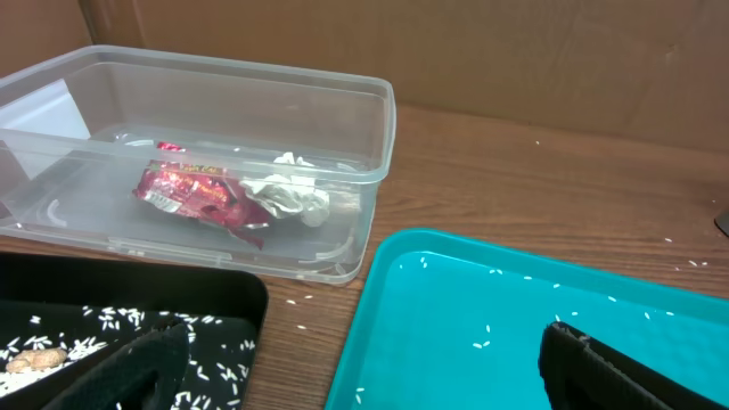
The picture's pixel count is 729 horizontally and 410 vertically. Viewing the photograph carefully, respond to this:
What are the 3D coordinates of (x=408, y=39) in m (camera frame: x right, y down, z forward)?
(0.063, -0.247, 0.546)

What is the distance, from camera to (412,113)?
1.902 feet

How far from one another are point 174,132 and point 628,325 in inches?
19.24

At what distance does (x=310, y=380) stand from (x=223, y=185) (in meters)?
0.169

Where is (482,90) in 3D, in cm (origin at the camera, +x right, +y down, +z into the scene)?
(18.2, -18.0, 57.5)

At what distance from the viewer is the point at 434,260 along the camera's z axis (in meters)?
0.328

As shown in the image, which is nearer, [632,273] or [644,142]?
[632,273]

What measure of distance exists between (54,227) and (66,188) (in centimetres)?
6.3

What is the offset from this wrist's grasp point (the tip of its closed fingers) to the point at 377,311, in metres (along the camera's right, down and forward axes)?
(0.010, 0.046, 0.186)

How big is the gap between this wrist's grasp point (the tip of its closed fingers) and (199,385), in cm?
18.2

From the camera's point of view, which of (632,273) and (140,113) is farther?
(140,113)

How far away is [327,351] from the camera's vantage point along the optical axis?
0.836 ft

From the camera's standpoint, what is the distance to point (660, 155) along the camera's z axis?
55.2cm

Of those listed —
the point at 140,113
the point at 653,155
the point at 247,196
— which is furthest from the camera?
the point at 653,155

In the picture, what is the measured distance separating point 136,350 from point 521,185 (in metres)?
0.444

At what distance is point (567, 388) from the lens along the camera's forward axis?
0.084 meters

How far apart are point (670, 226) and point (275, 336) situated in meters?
0.441

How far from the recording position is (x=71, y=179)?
35.8cm

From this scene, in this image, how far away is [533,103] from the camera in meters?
0.575

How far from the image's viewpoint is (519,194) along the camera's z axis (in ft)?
1.416

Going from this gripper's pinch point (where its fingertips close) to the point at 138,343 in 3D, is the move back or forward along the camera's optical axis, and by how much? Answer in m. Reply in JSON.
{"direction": "back", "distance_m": 0.019}

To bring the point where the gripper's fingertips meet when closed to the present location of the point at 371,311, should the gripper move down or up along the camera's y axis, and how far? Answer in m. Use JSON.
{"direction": "down", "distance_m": 0.045}

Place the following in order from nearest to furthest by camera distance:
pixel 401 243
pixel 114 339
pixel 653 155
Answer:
pixel 114 339, pixel 401 243, pixel 653 155

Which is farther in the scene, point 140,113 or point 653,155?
point 653,155

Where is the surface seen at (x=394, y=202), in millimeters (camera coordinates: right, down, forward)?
(31, -4, 395)

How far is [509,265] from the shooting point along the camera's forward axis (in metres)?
0.328

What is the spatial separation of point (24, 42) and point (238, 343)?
60.3 cm
